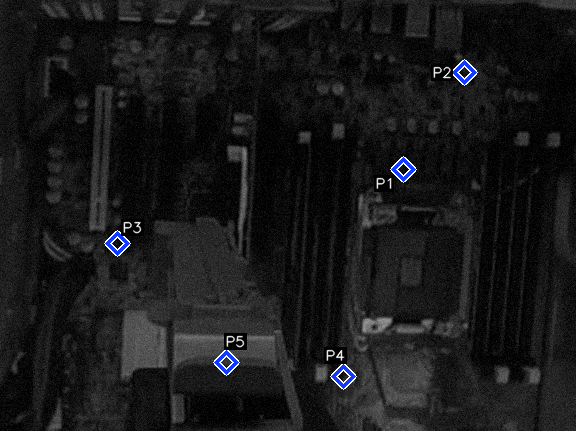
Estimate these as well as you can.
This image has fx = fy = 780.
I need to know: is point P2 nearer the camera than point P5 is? no
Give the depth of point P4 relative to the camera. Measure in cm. about 51.1 cm
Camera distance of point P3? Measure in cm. about 47.4 cm
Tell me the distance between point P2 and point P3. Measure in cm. about 24.2 cm
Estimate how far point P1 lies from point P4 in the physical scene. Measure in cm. about 13.6 cm
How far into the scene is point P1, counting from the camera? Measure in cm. about 50.1 cm
